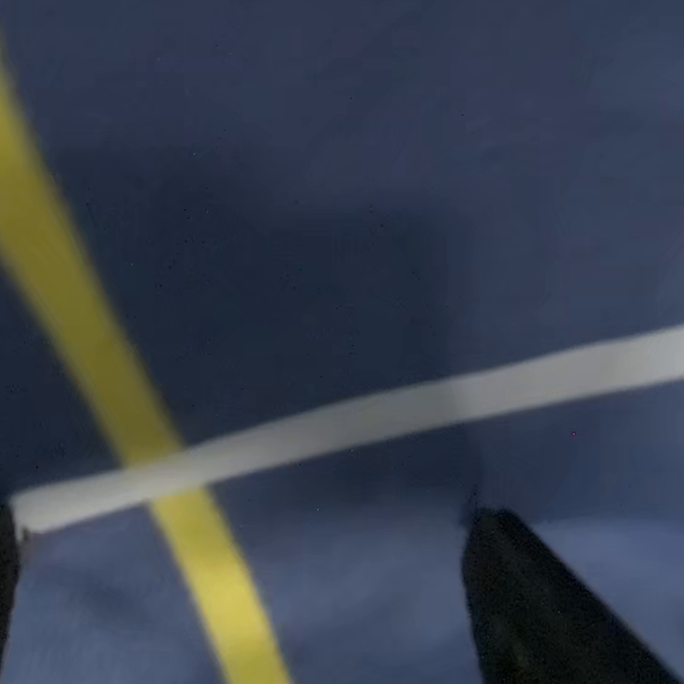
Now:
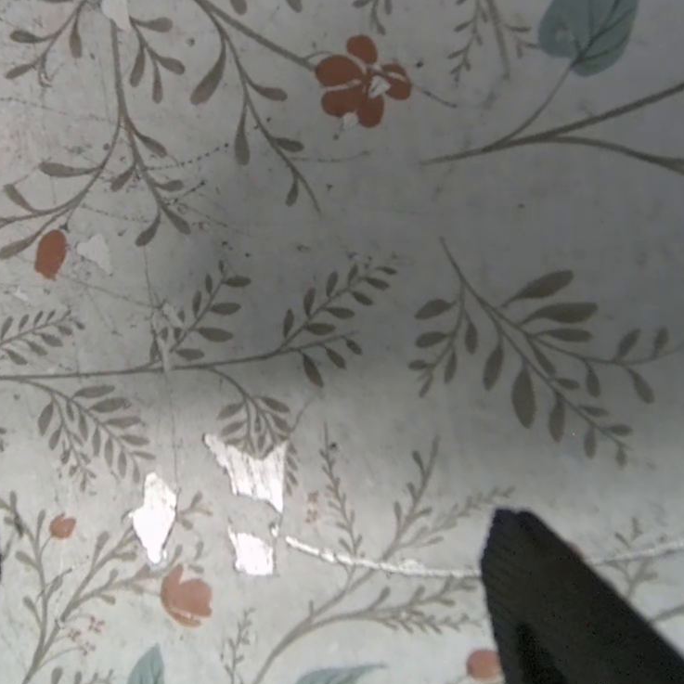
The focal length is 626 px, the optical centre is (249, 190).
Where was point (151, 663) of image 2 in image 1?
out of view
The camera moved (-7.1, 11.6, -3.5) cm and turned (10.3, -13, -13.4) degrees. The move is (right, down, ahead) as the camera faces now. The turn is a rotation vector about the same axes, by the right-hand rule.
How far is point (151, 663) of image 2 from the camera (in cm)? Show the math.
In image 1: out of view, so can't triangulate
Depth ≈ 14.7 cm
